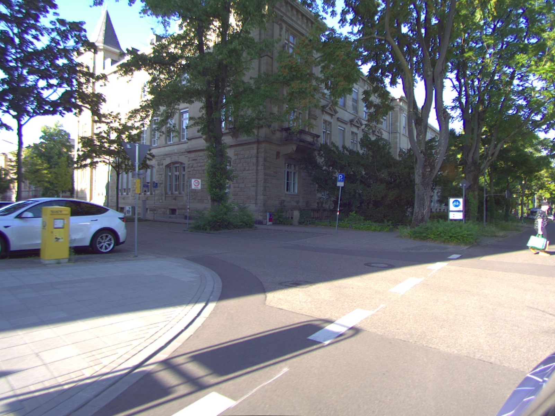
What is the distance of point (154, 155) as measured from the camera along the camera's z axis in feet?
94.9

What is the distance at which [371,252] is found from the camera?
11895 mm

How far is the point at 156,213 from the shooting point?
111 feet

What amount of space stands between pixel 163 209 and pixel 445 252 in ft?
87.9

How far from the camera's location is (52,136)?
5814 cm

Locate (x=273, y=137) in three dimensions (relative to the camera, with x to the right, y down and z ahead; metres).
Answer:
(-0.28, -5.03, 25.45)

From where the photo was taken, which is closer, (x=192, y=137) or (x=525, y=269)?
(x=525, y=269)

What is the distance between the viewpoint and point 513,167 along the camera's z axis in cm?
3438

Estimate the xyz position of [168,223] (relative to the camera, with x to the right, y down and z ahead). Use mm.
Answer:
(-8232, 1150, 25653)

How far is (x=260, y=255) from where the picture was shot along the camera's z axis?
10.5 m

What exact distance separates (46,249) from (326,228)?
15871mm

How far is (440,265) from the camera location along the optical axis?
29.8ft

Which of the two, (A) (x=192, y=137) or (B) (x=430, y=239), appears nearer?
(B) (x=430, y=239)

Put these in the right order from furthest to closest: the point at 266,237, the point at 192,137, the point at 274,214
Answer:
the point at 192,137 → the point at 274,214 → the point at 266,237

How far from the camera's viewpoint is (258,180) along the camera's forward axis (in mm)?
25105

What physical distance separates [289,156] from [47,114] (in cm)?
1806

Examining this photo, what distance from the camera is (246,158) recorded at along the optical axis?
2577 cm

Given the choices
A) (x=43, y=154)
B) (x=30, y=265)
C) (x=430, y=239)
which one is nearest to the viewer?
(x=30, y=265)

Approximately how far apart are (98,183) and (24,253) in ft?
121

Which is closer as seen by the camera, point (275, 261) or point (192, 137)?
point (275, 261)

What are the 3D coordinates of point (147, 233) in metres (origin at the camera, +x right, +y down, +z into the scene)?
(-6.56, 1.24, 17.14)

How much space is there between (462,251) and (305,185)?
1697cm

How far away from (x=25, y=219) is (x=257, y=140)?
703 inches
